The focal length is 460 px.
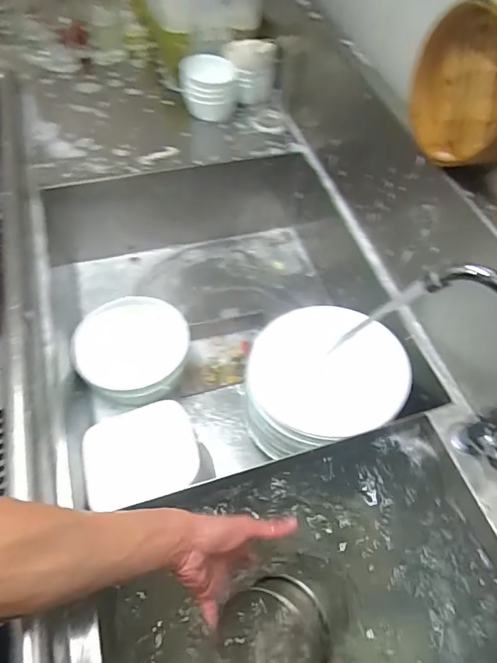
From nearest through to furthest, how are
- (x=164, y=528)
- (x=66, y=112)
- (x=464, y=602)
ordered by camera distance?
(x=164, y=528)
(x=464, y=602)
(x=66, y=112)

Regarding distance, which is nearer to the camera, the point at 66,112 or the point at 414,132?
the point at 414,132

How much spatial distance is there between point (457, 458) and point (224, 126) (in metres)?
0.779

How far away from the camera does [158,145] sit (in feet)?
3.035

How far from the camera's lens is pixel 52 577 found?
37.0 centimetres

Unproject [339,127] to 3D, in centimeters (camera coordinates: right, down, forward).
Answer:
(17.3, -38.1, 85.4)

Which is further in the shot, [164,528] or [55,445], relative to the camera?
[55,445]

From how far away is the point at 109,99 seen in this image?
107.6cm

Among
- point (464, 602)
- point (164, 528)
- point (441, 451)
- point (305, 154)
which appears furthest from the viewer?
point (305, 154)

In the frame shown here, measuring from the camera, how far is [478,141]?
1.779 feet

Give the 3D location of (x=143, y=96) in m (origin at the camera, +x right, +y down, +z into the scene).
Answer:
(-0.236, -0.532, 1.063)

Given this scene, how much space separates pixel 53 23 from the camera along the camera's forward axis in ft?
3.790

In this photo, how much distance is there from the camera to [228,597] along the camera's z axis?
20.24 inches

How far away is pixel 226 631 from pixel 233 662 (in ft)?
0.100

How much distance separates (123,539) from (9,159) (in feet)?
2.529

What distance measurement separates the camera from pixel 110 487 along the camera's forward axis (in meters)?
0.656

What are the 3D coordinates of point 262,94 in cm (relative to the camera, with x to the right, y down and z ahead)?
(3.3, -51.0, 99.5)

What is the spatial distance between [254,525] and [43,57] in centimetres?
123.3

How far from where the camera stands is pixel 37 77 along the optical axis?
1.150m

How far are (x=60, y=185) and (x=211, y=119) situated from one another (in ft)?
1.134

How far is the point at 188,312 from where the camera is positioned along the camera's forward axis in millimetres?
924

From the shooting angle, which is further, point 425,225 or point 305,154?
point 305,154

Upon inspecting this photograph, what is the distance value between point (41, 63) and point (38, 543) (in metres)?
1.224
